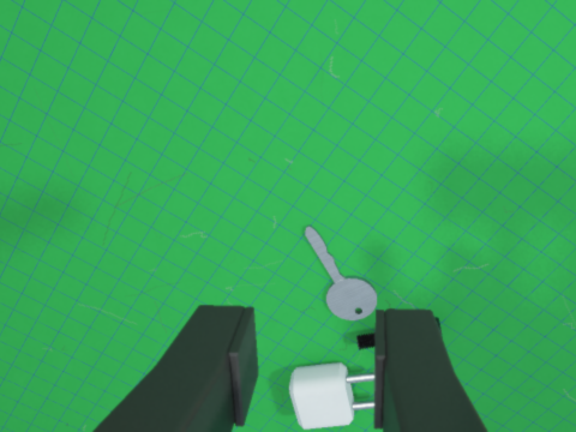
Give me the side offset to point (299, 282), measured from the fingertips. For point (299, 282): 0.026 metres to the left.
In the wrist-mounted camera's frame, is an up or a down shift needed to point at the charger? Move the hand down.
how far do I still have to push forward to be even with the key Something like 0.155 metres.
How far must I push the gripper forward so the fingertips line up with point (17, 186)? About 0.156 metres along the axis.
